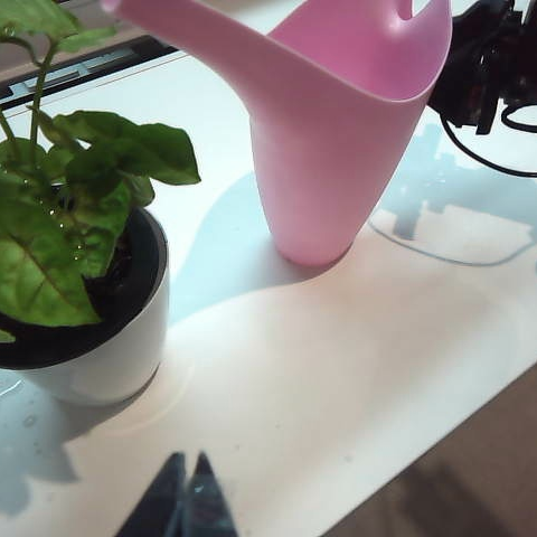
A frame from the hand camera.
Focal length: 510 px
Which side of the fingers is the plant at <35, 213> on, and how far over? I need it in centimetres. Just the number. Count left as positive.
7.8

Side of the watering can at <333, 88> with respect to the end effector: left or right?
right

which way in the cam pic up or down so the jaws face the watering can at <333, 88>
up

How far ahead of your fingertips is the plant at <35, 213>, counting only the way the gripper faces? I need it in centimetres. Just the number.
13.4

